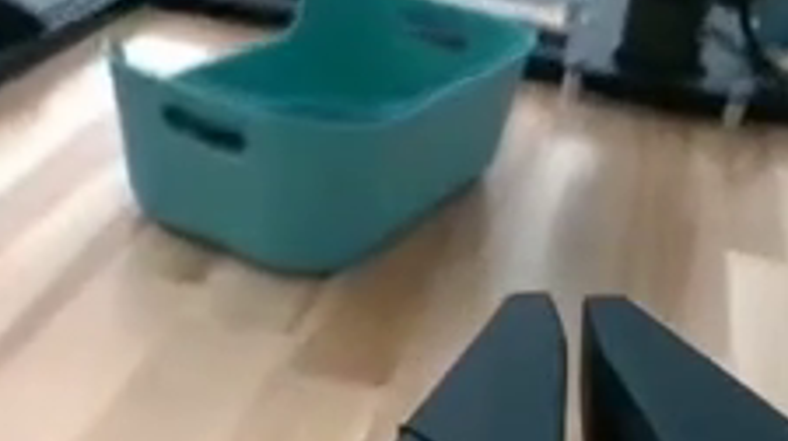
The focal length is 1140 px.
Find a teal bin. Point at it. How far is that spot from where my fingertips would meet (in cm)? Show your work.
Where the fingertips would meet: at (600, 354), depth ~ 11.0 cm
Teal bin: at (302, 145), depth ~ 46.6 cm
Forward = object depth - fingertip depth = 46.6 - 11.0 = 35.6 cm
Right of the fingertips ~ -8.9 cm
Down from the fingertips ~ -2.4 cm
Distance = sqrt(forward**2 + right**2 + down**2) = sqrt(35.6**2 + (-8.9)**2 + (-2.4)**2) = 36.8 cm
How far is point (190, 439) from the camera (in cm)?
38.6
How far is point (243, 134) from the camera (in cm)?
46.2
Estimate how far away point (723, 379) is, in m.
0.09
